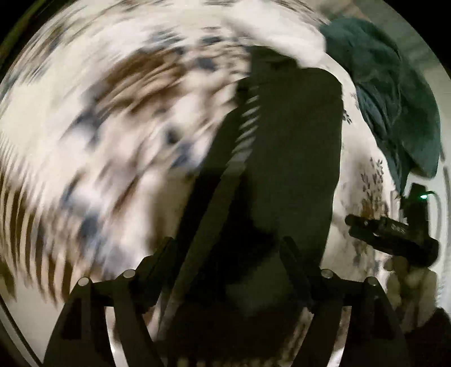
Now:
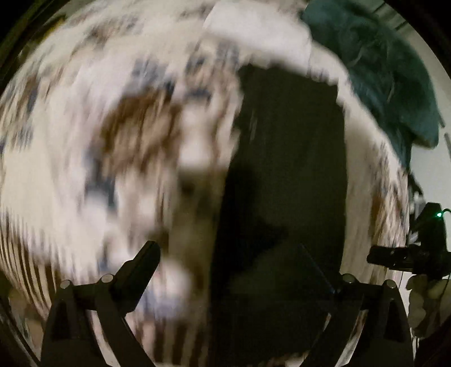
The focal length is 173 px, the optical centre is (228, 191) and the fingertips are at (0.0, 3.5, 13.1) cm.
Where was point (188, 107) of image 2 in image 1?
[193, 71]
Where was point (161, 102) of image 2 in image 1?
[169, 63]
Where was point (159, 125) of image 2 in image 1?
[161, 80]
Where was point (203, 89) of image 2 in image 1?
[211, 61]
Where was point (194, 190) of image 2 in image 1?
[178, 141]
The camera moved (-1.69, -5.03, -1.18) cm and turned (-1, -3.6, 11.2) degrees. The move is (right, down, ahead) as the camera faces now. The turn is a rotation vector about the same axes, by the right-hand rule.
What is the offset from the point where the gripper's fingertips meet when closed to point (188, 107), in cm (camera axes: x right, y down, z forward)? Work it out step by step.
In image 1: (193, 71)
Lens distortion: too large to triangulate
Estimated depth ≈ 22.3 cm
Right of the camera ≈ -5.6 cm
Down from the camera ≈ -12.0 cm
From the fingertips = (right, down, depth) - fingertips = (-5.6, -12.0, 22.3) - (0.0, 3.5, 13.1) = (-5.6, -15.5, 9.2) cm
Between the fingers? no
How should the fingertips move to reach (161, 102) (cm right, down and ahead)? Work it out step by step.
In image 1: (169, 63)
Lens distortion: too large to triangulate
Estimated depth ≈ 21.2 cm
Right of the camera ≈ -9.6 cm
Down from the camera ≈ -12.8 cm
From the fingertips = (right, down, depth) - fingertips = (-9.6, -12.8, 21.2) - (0.0, 3.5, 13.1) = (-9.6, -16.3, 8.1) cm
Between the fingers? no
